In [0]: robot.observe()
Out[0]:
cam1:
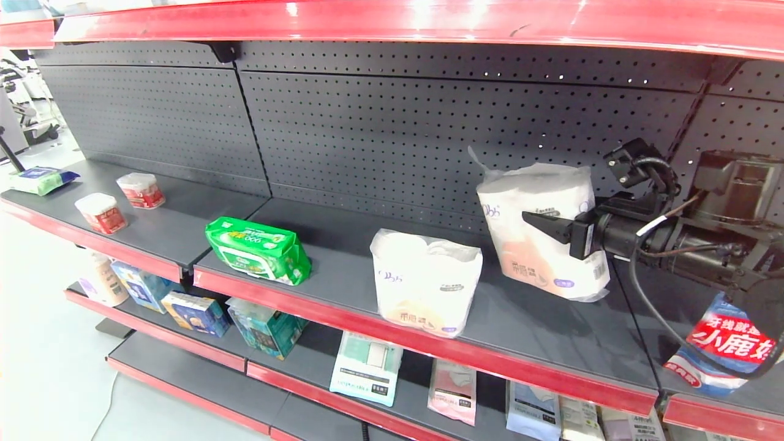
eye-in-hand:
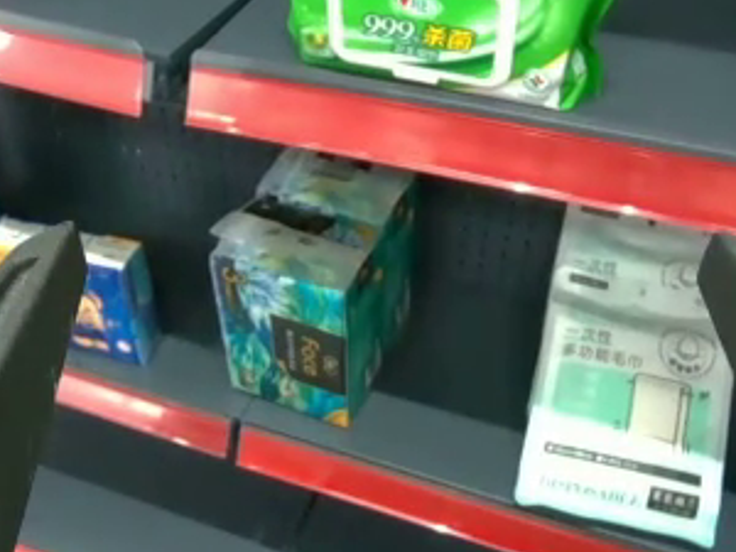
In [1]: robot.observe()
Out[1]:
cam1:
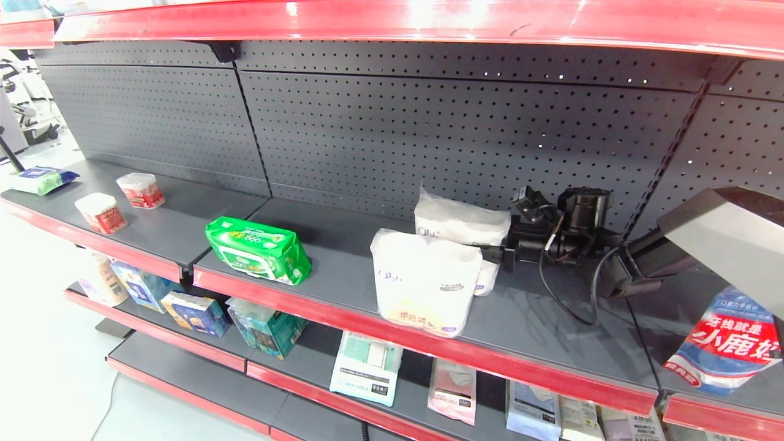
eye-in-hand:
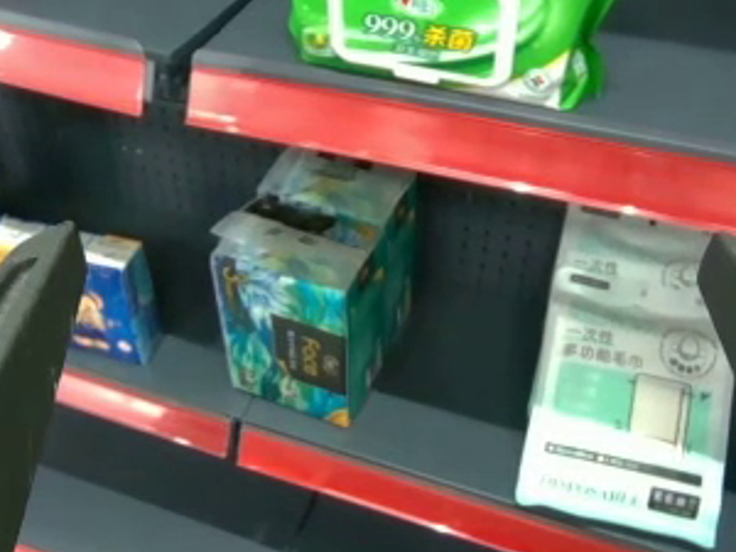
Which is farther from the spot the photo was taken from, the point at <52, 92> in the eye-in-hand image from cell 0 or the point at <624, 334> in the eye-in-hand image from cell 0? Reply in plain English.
The point at <624, 334> in the eye-in-hand image from cell 0 sits farther back.

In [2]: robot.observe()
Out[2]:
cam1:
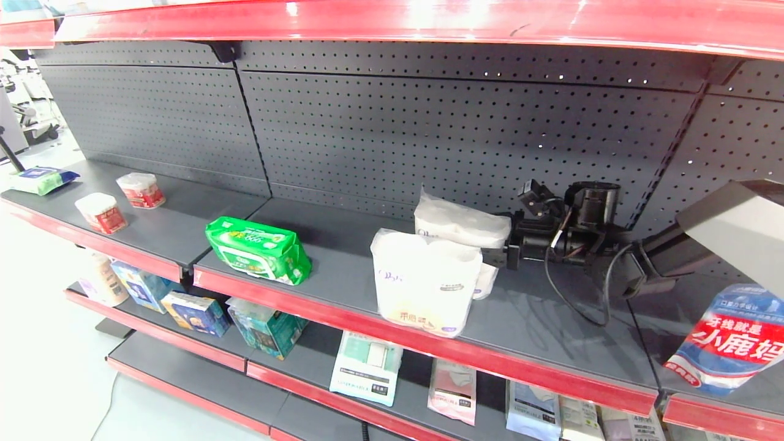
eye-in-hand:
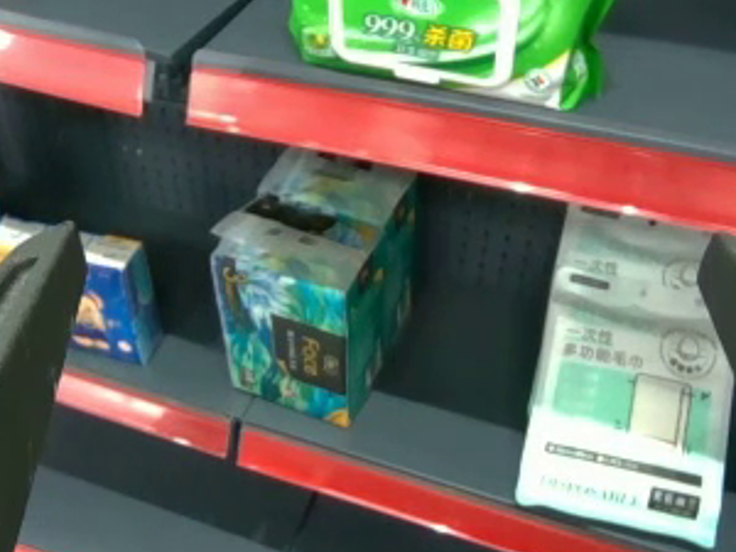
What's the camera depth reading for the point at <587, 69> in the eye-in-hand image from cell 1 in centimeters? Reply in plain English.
49.7 cm.

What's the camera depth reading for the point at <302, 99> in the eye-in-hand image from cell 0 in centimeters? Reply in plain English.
51.7 cm, roughly.

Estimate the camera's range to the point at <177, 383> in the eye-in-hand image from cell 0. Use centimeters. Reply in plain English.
81.0 cm from the camera.

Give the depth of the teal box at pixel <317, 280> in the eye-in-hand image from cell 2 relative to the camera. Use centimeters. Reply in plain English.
The teal box at pixel <317, 280> in the eye-in-hand image from cell 2 sits about 67.3 cm away.

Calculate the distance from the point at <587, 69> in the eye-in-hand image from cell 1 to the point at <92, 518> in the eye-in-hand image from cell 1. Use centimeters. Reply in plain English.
Approximately 87.8 cm.

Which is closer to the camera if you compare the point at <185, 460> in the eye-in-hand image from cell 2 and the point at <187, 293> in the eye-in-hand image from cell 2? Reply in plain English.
Closer: the point at <187, 293> in the eye-in-hand image from cell 2

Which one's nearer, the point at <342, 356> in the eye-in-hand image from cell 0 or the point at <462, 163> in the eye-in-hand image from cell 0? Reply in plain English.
The nearer one is the point at <462, 163> in the eye-in-hand image from cell 0.

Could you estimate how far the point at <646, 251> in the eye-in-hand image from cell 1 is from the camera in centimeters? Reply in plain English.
That's 80.4 cm.

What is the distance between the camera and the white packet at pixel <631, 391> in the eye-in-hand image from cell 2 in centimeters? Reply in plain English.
73.9 cm, roughly.

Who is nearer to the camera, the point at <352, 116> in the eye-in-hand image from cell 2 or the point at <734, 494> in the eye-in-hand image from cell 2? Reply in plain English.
Looks like the point at <352, 116> in the eye-in-hand image from cell 2.

